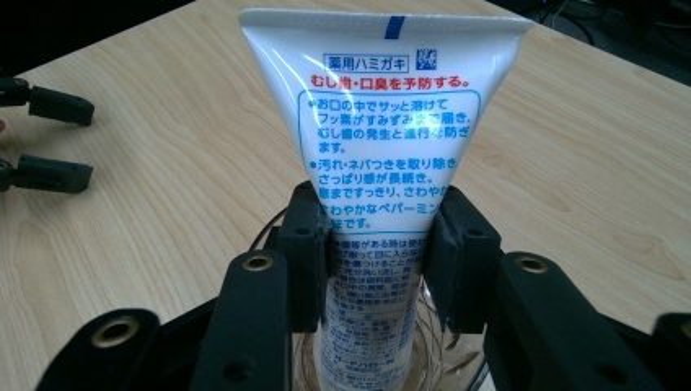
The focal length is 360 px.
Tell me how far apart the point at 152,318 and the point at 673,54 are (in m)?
1.821

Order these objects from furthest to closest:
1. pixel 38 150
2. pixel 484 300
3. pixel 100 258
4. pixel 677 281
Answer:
pixel 38 150 → pixel 100 258 → pixel 677 281 → pixel 484 300

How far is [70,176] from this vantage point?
0.782ft

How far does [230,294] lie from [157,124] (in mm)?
281

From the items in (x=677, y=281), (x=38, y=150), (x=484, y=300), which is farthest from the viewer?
(x=38, y=150)

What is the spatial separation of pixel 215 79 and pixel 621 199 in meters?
0.333

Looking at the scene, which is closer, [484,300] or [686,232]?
[484,300]

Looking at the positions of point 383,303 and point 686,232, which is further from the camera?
point 686,232

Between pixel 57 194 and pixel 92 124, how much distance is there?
73mm

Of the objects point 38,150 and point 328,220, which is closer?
point 328,220

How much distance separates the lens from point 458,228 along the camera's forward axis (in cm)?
7.7

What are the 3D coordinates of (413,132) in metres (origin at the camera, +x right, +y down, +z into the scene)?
(0.015, -0.014, 0.079)

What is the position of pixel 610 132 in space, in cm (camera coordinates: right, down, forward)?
(19.9, -4.7, 26.4)

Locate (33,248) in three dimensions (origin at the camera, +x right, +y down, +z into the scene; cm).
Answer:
(-20.7, 3.5, 23.4)

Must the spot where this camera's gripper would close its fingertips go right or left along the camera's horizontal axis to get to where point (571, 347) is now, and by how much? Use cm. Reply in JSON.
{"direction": "right", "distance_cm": 2.4}

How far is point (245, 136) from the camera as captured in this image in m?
0.280

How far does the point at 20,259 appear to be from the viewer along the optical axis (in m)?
0.229

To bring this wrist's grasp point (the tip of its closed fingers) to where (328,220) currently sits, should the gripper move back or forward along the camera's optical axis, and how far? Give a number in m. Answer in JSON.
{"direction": "back", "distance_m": 0.027}

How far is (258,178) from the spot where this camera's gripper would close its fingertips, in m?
0.161

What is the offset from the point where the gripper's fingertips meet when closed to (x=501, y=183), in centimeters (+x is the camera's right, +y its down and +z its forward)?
(9.9, -1.5, 13.1)

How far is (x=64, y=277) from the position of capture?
8.67 inches

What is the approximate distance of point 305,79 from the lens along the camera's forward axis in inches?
2.90

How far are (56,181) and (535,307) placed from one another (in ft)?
0.940

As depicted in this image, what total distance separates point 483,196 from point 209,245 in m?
0.183

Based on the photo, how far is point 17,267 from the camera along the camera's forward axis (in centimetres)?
22.6

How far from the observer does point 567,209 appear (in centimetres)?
22.9

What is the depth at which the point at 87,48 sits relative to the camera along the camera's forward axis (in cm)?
36.5
